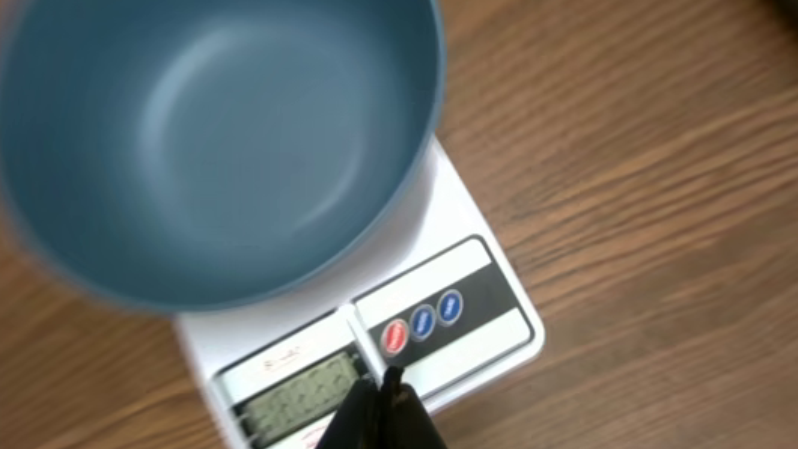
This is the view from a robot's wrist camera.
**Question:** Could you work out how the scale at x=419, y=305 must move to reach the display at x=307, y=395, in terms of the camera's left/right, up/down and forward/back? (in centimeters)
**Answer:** Left by 5.1 cm, down by 4.2 cm and back by 0.1 cm.

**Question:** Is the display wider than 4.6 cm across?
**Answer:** No.

